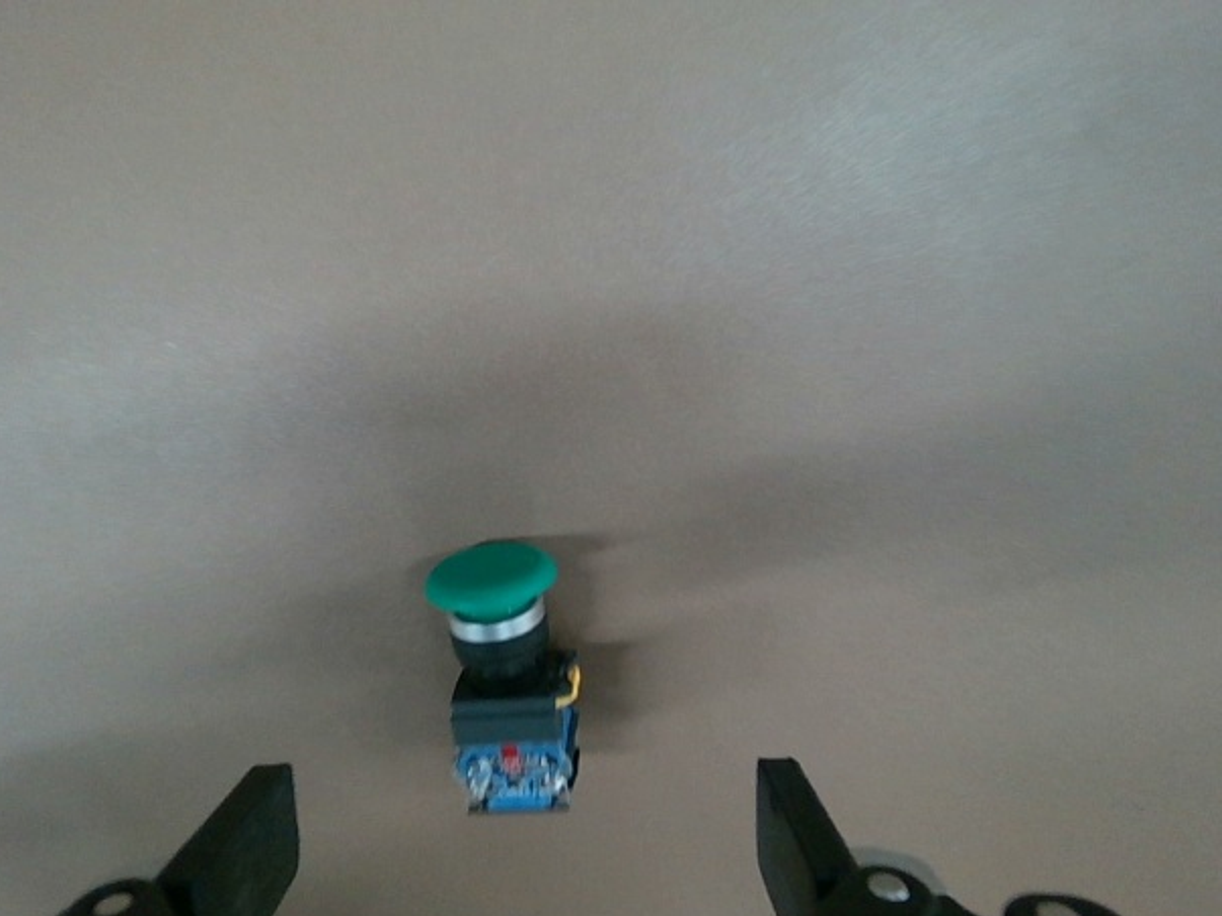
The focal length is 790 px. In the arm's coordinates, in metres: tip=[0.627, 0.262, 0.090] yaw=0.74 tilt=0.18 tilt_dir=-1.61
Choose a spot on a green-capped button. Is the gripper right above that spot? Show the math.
Green-capped button: at (485, 586)
Where the gripper would land: (577, 607)
Error right in the picture ≈ -0.023 m
Error up in the picture ≈ 0.017 m
Picture right, in the arm's axes = (cos(yaw), sin(yaw)) = (cos(0.74), sin(0.74)) = (0.738, 0.674)
Picture up, in the arm's axes = (-sin(yaw), cos(yaw)) = (-0.674, 0.738)
Move = error right * picture right + error up * picture up = -0.023 * (0.738, 0.674) + 0.017 * (-0.674, 0.738) = (-0.028, -0.003) m
Target = tip + move = (0.627, 0.262) + (-0.028, -0.003) = (0.599, 0.259) m
Distance to move = sqrt((-0.028)^2 + (-0.003)^2) = 0.028 m
Lined up (within 0.02 m)? 0.028 >= 0.02, so no
